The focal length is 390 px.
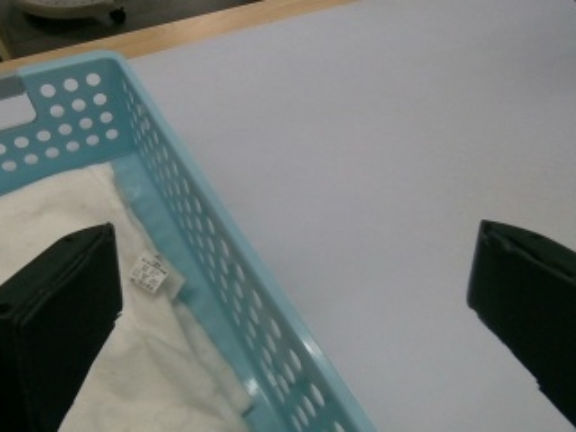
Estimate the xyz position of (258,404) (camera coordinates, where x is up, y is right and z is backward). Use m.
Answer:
(-0.099, -0.016, -0.205)

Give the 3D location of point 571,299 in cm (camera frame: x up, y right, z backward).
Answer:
(-1.4, 4.8, -7.1)

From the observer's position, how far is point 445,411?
215 millimetres

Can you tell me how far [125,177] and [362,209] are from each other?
182 mm

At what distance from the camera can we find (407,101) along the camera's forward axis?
38.6cm

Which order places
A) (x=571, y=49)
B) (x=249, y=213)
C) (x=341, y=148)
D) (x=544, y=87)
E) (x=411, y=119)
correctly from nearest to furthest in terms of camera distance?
(x=249, y=213), (x=341, y=148), (x=411, y=119), (x=544, y=87), (x=571, y=49)

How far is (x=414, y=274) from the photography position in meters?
0.266

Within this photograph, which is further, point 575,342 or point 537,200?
point 537,200

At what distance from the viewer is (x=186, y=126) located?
33.7 cm

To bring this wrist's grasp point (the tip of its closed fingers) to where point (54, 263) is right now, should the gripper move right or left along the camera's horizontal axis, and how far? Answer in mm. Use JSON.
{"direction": "left", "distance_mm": 43}

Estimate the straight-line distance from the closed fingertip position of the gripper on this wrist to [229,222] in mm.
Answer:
67

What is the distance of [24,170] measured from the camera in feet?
0.883

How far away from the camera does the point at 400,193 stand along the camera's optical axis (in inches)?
12.20

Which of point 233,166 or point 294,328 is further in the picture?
point 233,166

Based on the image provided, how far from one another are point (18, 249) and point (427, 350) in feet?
0.777

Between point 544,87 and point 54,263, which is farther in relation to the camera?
point 544,87

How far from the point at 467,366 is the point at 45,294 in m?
0.233

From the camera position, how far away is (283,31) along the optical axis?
0.453m

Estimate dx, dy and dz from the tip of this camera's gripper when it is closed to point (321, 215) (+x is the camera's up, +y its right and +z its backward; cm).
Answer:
(0.8, 2.4, -17.5)

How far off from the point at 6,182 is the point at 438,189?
1.070 feet

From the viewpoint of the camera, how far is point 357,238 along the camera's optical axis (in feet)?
0.917

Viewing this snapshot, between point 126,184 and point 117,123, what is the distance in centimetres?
4.7

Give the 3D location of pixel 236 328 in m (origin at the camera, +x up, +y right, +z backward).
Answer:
(-0.063, -0.029, -0.218)

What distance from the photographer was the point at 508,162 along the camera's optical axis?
34.3 centimetres

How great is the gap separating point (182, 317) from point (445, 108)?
30.8 cm

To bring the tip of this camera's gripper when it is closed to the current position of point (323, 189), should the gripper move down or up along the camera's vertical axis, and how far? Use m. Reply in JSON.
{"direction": "up", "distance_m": 0.028}

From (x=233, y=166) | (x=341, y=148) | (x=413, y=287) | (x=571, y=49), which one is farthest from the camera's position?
(x=571, y=49)
